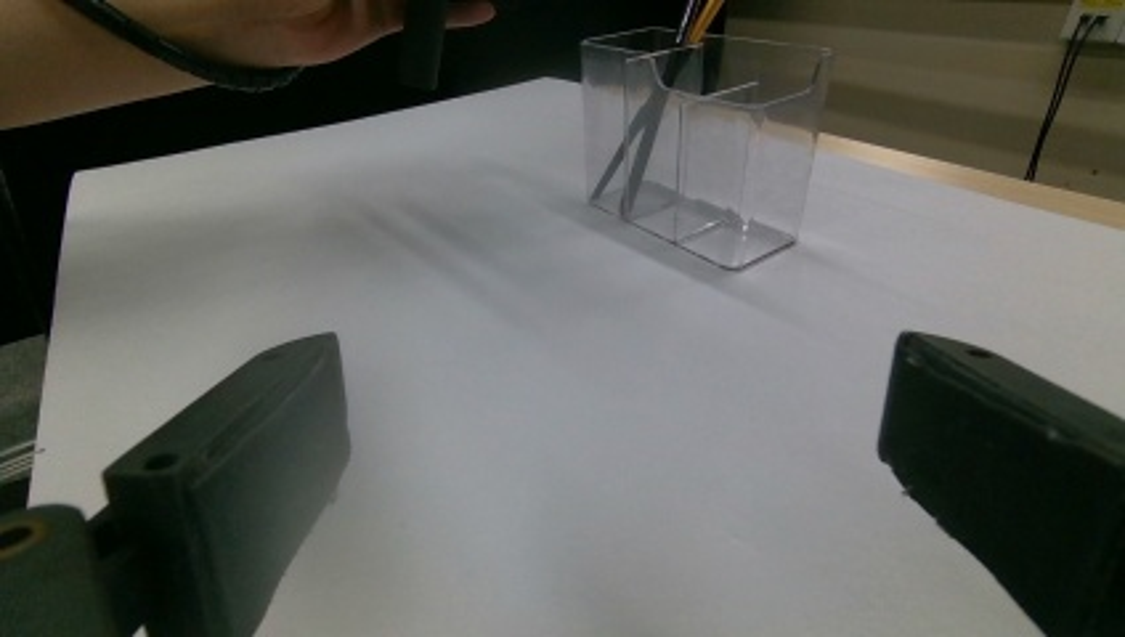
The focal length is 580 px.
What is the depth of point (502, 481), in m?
0.198
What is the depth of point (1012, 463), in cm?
6.2
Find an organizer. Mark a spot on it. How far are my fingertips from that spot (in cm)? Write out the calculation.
Where the fingertips would meet: pixel (607, 362), depth ~ 11.2 cm
Organizer: pixel (701, 112), depth ~ 27.7 cm
Forward = object depth - fingertip depth = 27.7 - 11.2 = 16.5 cm
Right of the fingertips ~ 5.9 cm
Down from the fingertips ~ -10.8 cm
Straight-line distance = sqrt(forward**2 + right**2 + down**2) = sqrt(16.5**2 + 5.9**2 + (-10.8)**2) = 20.6 cm
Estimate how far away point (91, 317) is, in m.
0.303
